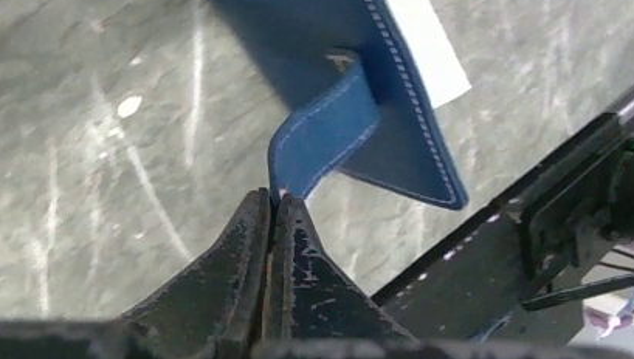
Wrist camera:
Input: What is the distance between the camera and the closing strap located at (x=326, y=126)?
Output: 0.17 metres
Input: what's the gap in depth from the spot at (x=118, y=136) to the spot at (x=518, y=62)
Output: 0.13 metres
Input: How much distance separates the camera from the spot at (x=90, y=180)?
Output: 0.22 metres
